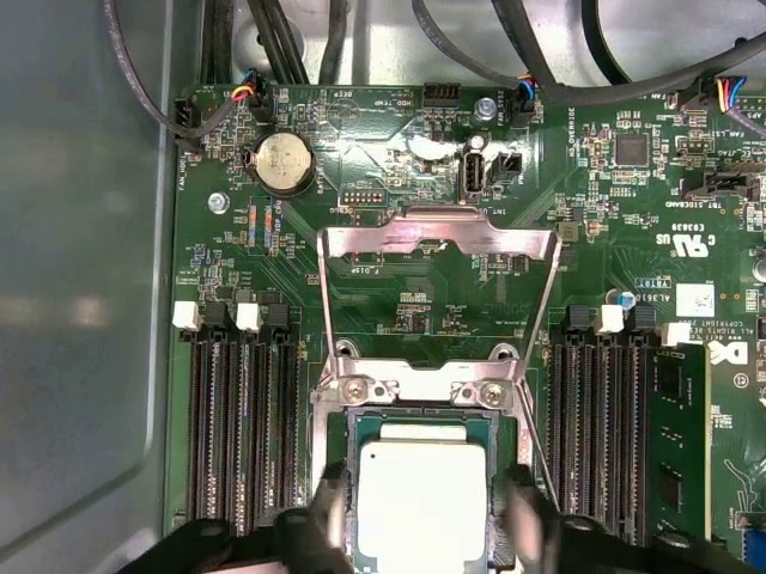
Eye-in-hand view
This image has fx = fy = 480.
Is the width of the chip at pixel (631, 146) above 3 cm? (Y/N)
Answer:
N.
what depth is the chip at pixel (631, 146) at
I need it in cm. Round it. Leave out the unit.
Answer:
17
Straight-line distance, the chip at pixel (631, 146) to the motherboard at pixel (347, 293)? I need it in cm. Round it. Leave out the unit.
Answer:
11
